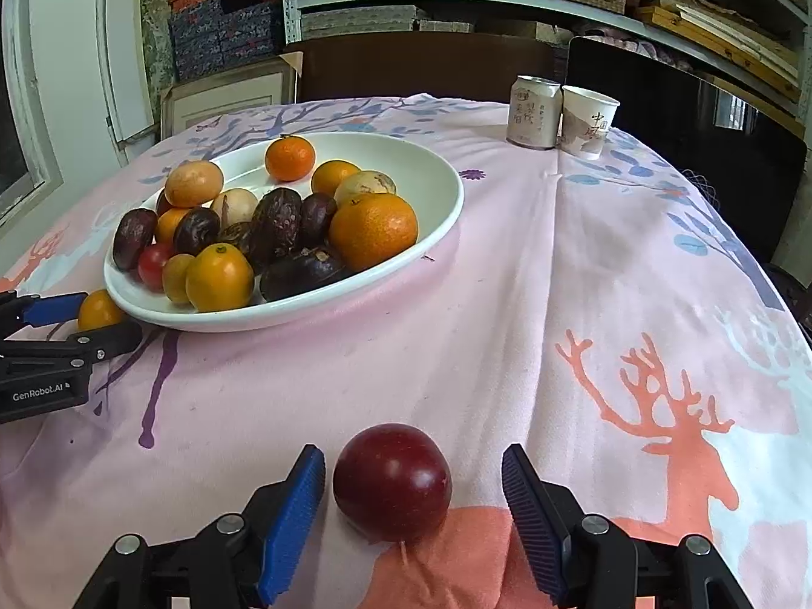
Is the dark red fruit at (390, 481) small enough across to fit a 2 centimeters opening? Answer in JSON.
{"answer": false}

